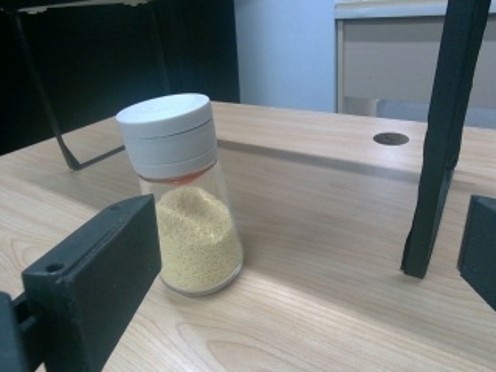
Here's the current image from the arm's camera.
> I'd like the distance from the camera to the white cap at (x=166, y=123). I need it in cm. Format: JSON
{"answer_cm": 23.3}
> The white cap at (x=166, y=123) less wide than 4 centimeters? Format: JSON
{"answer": false}
